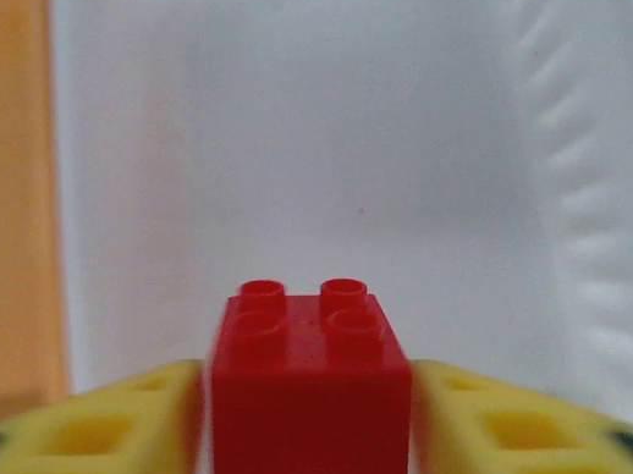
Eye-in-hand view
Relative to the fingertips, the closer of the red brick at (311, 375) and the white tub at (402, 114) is the red brick.
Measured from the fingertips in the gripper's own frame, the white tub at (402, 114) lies 1.5 inches to the right, 0.9 inches up and 4.6 inches forward.
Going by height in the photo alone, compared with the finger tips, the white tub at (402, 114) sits higher.
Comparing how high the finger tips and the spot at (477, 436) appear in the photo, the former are higher.
